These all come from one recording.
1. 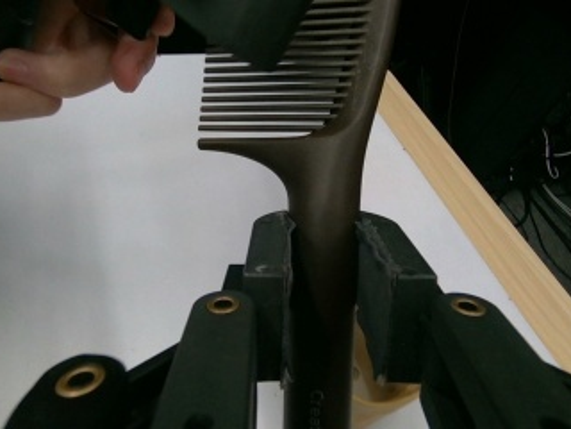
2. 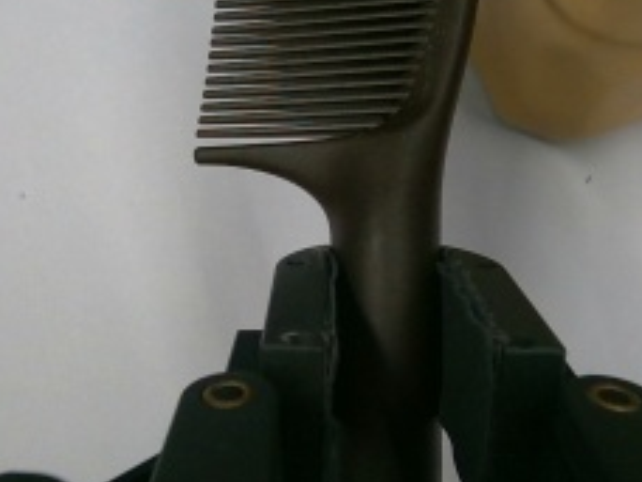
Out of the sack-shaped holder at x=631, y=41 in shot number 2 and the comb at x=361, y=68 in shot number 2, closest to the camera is the comb.
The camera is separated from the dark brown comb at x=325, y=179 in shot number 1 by 89 mm.
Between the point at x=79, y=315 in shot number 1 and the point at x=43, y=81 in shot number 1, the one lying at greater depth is the point at x=79, y=315 in shot number 1.
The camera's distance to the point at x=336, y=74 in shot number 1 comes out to 88 mm.
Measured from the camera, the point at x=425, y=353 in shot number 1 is 71 mm away.
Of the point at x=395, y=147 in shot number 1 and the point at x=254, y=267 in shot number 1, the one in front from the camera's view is the point at x=254, y=267 in shot number 1.
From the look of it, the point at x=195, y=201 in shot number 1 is 357 mm from the camera.
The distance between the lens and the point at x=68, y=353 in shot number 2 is 175 mm.
